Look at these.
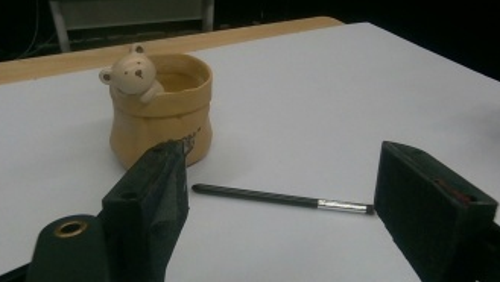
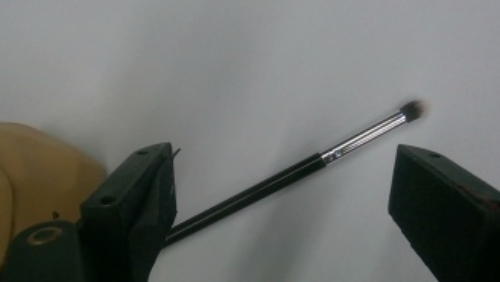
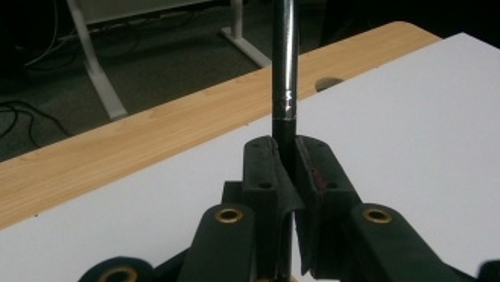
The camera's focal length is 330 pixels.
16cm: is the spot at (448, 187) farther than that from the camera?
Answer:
yes
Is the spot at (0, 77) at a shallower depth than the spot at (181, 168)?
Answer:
no
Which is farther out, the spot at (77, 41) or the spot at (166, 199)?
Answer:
spot at (77, 41)
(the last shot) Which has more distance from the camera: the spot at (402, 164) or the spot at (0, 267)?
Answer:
spot at (402, 164)
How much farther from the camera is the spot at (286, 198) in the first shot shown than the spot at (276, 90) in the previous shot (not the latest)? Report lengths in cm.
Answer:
11.0
